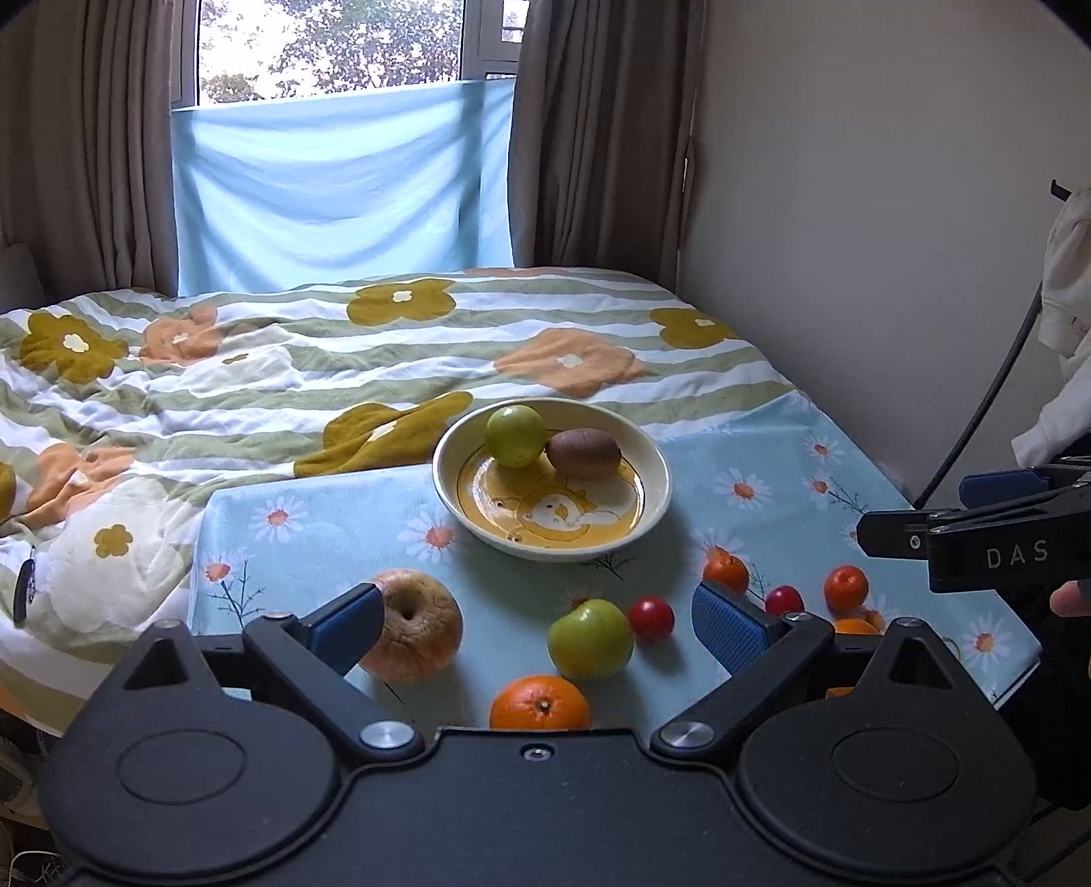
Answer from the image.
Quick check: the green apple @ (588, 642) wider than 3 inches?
No.
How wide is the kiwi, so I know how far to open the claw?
1.8 inches.
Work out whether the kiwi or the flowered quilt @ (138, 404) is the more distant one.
The flowered quilt.
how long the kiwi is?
2.6 inches.
